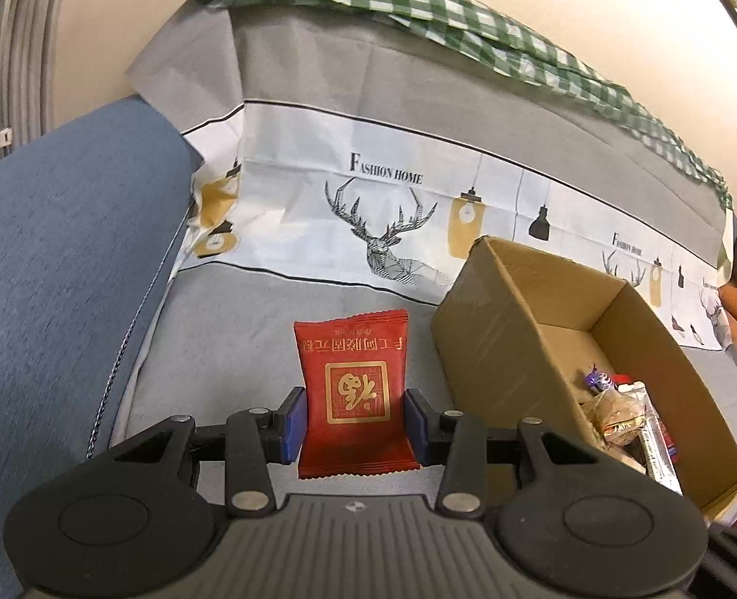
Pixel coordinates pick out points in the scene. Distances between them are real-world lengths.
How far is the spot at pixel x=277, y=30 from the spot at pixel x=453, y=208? Roughly 406 millimetres.
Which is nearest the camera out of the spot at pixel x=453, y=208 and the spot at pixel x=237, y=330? The spot at pixel x=237, y=330.
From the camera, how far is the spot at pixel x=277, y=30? Roughly 398 millimetres.
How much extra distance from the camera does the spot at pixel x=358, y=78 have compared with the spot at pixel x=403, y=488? Roughly 214 millimetres.
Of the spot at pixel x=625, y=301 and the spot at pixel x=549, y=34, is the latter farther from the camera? Yes.
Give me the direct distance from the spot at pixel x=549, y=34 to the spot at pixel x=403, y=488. Roughly 860 millimetres.
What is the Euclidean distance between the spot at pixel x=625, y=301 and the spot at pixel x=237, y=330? Roughly 514 millimetres.
